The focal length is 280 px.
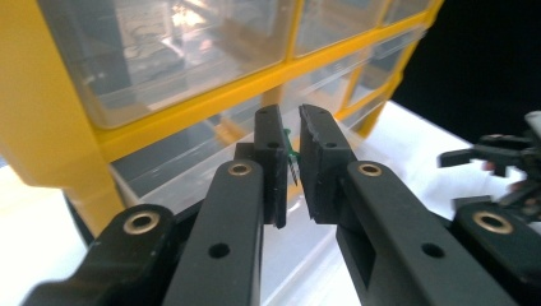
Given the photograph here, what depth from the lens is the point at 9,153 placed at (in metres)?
0.085

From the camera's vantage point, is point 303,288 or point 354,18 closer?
point 354,18

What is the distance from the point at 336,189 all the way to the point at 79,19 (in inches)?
3.92

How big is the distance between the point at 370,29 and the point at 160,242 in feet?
0.816

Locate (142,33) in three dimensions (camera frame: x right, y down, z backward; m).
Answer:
(-0.049, -0.046, -0.105)

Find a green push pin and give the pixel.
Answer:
[289,148]

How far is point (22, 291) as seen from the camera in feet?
0.823

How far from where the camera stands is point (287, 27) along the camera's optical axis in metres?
0.161

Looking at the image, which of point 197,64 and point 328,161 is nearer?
point 328,161

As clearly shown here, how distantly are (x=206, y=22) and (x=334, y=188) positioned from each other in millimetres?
92

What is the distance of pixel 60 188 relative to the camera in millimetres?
103

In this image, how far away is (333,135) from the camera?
0.305ft

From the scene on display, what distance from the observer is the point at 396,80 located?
386 millimetres

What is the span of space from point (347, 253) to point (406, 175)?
40.7 centimetres

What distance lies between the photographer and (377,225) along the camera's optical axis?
6.1cm

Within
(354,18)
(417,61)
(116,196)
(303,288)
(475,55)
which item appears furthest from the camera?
(417,61)

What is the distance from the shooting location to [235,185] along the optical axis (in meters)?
0.073

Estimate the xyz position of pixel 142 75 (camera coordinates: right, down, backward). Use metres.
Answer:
(-0.053, -0.032, -0.115)
